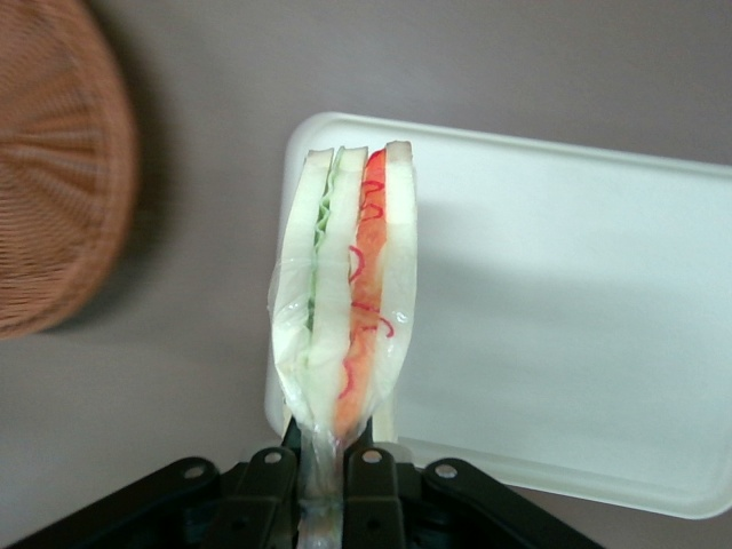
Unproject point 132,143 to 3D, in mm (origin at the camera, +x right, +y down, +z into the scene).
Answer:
(-153, -88, 284)

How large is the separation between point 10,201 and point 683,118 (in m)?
0.493

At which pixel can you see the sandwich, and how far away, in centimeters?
(344,296), 14.0 centimeters

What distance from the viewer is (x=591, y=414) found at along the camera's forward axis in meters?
0.346

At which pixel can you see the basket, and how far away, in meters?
(50, 172), 0.334 meters

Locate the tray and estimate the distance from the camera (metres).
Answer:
(572,344), 0.334 metres

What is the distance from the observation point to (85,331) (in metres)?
0.381

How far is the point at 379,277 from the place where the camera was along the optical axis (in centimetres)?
14.4

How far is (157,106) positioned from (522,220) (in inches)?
11.05

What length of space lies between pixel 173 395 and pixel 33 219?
0.590ft

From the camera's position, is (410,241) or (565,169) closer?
(410,241)

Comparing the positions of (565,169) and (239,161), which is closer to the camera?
(565,169)

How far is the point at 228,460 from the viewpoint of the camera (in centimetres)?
39.8

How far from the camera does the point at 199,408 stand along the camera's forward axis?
1.273 feet

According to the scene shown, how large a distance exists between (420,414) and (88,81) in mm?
330

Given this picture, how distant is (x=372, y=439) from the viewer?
0.133 meters

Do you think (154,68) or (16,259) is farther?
(16,259)

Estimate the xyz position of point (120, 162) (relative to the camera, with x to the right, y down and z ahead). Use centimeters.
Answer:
(-16.0, -7.6, 28.3)

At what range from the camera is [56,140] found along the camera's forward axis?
328 millimetres

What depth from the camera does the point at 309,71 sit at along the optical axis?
12.28 inches
